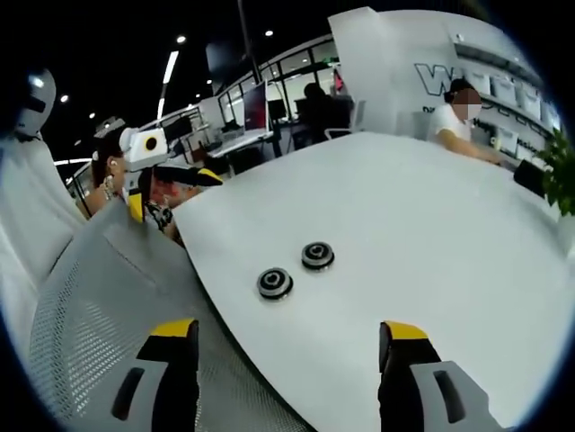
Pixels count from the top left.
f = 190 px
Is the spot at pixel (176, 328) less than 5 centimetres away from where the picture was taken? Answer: No
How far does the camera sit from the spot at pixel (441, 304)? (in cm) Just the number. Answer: 15.9
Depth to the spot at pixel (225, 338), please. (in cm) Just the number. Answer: 20.0
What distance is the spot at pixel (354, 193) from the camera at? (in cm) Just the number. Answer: 39.9
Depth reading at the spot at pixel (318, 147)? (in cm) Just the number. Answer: 83.3
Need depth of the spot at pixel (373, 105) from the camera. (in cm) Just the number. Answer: 182.5
